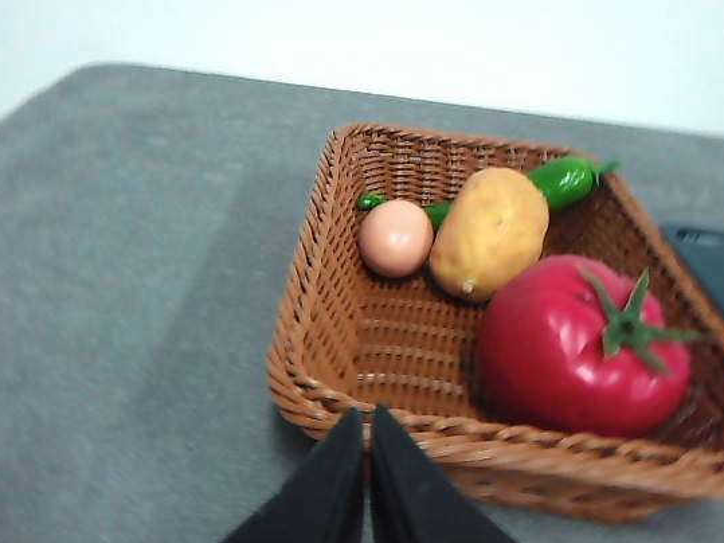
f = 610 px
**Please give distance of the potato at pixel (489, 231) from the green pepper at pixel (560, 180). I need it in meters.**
Roughly 0.113 m.

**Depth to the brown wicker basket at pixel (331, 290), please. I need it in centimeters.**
Roughly 28.6 cm.

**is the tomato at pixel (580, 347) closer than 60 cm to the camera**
Yes.

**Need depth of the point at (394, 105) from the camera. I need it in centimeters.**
Roughly 69.5 cm.

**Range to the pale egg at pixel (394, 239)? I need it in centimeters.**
Roughly 34.0 cm.

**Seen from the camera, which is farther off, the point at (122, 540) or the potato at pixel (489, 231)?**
The potato at pixel (489, 231).

